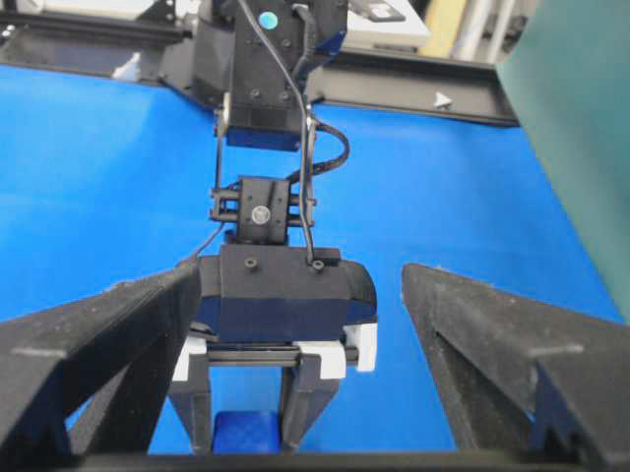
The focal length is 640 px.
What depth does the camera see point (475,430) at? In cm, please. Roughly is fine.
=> 12 centimetres
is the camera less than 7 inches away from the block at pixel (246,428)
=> No
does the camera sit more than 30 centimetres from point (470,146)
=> Yes
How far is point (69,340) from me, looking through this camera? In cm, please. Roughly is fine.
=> 9 centimetres
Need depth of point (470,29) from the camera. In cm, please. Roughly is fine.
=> 225 centimetres
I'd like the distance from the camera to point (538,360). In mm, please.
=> 86 millimetres
